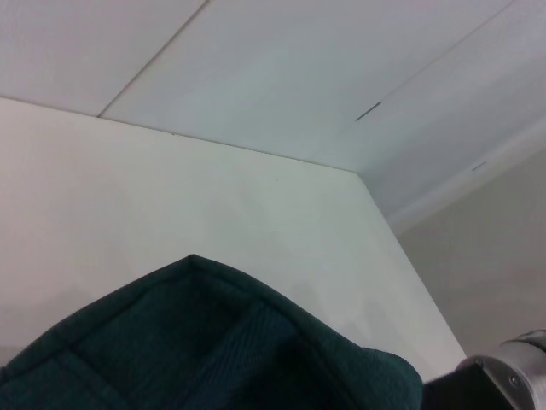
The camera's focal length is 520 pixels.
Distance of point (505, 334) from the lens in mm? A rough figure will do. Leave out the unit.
1479

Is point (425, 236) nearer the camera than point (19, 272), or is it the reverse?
point (19, 272)

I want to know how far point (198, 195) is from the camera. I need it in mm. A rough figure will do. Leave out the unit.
536

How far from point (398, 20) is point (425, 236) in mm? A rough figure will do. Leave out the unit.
1115

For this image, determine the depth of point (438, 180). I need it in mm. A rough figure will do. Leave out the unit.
1239

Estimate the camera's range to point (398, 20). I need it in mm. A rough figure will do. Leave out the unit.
536

